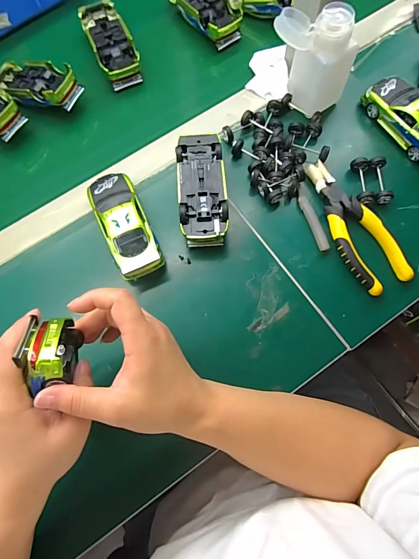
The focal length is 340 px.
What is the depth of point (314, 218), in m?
0.386
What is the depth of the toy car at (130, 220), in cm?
37.5
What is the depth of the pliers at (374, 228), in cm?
37.8
